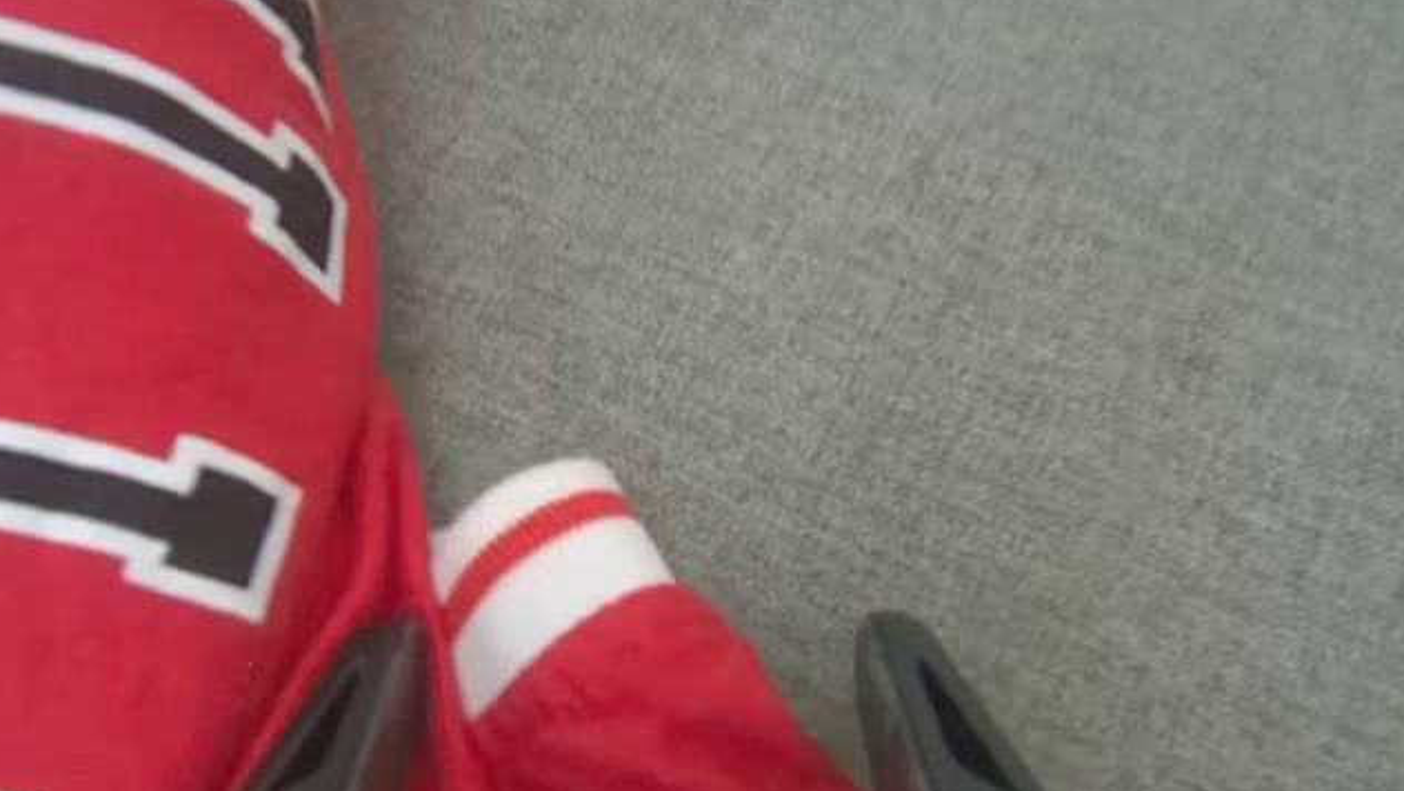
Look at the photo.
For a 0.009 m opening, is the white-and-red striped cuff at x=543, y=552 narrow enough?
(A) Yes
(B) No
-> B
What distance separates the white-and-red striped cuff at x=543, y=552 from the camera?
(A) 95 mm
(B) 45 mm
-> A
